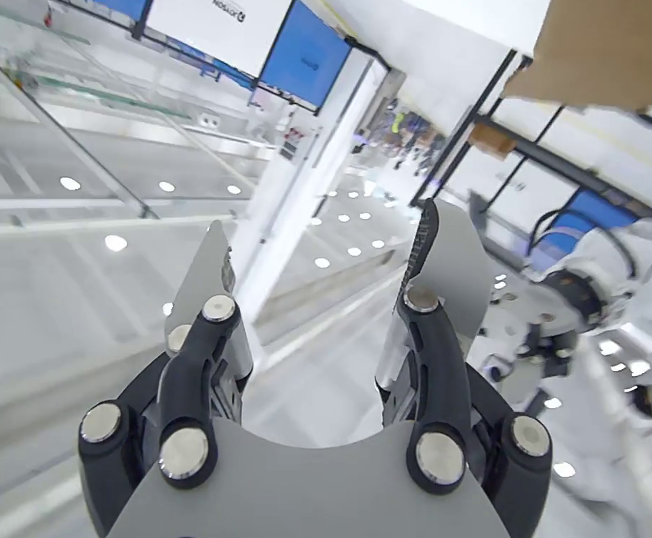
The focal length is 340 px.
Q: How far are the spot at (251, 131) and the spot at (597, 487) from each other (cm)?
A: Estimated: 746.7 cm.
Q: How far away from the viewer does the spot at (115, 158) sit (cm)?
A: Close to 474.8 cm.
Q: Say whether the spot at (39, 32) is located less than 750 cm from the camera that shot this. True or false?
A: True.
